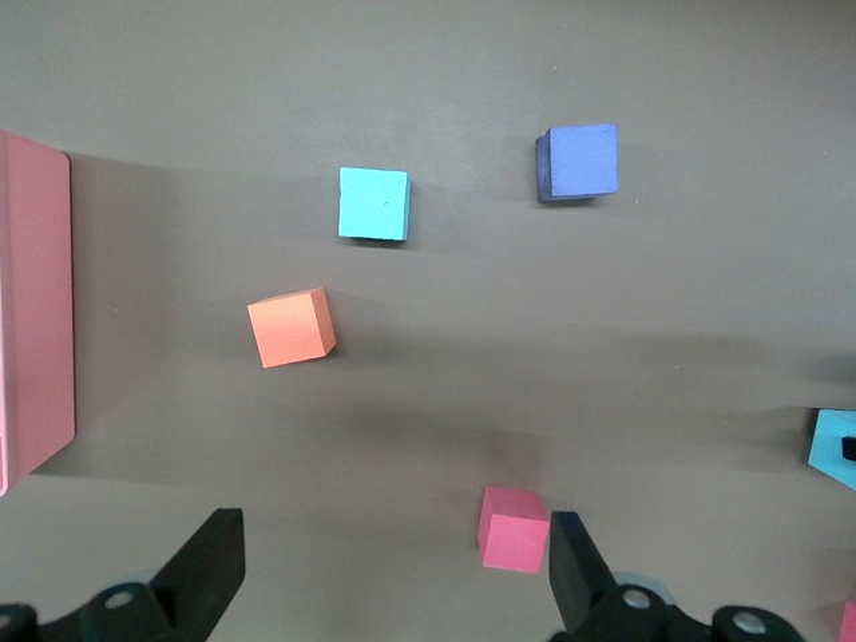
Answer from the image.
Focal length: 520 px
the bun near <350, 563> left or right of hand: No bun in view
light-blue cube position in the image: <372, 203>
